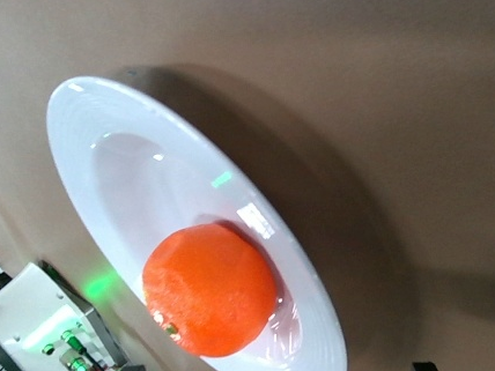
<question>How wide must the gripper open to fit around the orange located at 208,281? Use centimeters.</question>
<answer>7 cm</answer>
<question>Work out which of the pale plate located at 143,177 and the orange located at 208,281 is closer to the camera.</question>
<answer>The orange</answer>
